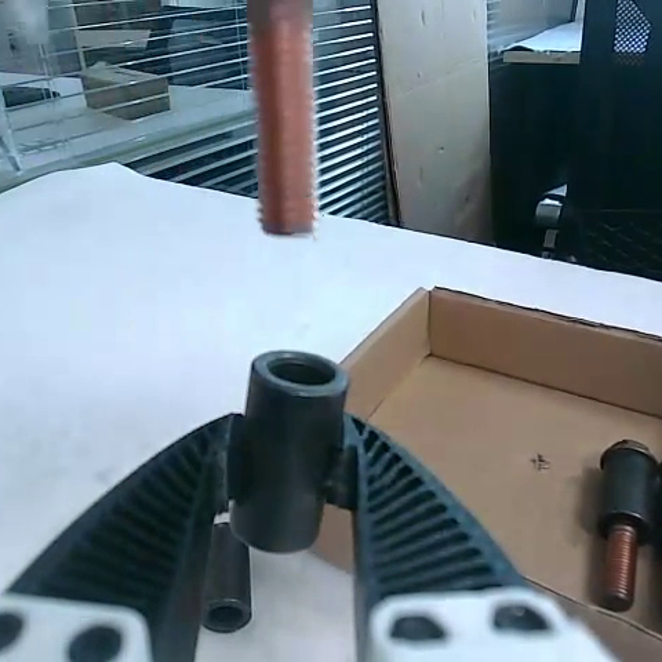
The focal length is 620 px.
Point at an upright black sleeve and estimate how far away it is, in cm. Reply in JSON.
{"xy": [291, 442], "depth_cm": 11.4}
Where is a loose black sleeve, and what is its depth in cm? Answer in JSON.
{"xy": [225, 595], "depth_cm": 20.5}
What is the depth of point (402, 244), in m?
0.47
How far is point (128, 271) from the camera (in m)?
0.46
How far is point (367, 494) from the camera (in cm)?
10.2
